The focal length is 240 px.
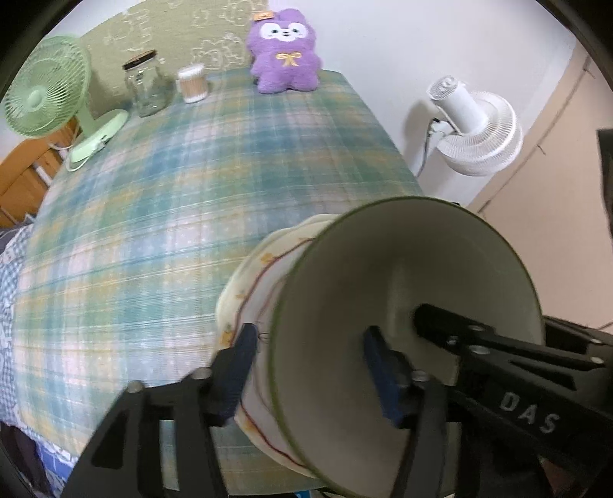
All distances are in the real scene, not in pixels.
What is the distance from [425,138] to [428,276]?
0.819m

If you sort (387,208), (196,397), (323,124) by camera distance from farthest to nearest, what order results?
(323,124) → (387,208) → (196,397)

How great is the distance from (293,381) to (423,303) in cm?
8.4

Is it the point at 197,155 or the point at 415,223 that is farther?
the point at 197,155

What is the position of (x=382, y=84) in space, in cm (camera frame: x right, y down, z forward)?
(20.2, -50.5, 48.3)

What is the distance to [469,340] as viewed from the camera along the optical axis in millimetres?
76

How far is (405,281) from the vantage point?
115 mm

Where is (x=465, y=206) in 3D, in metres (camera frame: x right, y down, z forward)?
(0.905, -0.349, 1.113)

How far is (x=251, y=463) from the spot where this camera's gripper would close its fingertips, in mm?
139

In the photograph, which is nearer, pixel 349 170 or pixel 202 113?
pixel 349 170

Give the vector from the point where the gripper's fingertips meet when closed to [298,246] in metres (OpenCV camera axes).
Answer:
(-0.008, -0.050, 0.042)

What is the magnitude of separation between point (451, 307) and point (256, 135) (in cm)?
31.6

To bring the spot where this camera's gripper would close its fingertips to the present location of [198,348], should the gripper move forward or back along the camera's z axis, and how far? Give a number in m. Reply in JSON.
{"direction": "forward", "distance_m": 0.049}

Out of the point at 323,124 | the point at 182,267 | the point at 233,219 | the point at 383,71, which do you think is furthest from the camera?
the point at 383,71

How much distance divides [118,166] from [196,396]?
396 mm

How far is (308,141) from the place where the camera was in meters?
0.292

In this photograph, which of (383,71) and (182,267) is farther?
(383,71)

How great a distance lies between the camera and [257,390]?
129mm

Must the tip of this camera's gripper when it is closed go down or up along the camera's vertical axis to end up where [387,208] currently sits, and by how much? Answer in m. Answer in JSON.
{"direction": "up", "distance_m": 0.058}

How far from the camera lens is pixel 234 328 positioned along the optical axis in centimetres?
14.8

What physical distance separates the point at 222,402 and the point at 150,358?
6.33 inches

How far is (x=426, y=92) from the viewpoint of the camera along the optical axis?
1.636ft

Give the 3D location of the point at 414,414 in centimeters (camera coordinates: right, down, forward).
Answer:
(3.5, 4.9, 6.2)

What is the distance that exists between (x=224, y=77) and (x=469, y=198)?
1.315 meters

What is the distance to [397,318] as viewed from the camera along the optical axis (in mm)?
118

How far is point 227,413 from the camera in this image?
0.211 ft

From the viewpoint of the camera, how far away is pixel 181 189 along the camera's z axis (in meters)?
0.246
